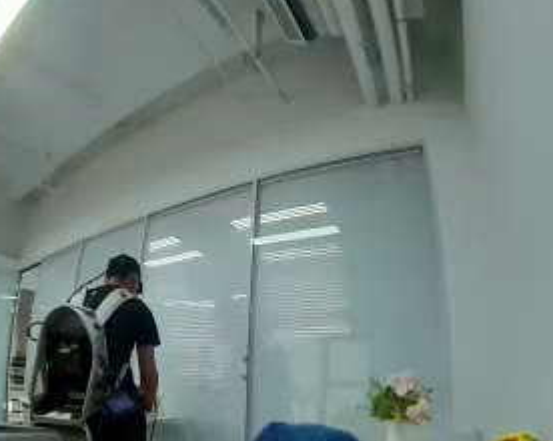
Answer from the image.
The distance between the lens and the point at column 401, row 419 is 2.3 ft.
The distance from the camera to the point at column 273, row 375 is 4.9 ft.
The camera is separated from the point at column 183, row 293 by 6.6 ft.
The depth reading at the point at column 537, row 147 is 2.5 ft.
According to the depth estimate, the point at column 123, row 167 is 10.3 ft from the camera.
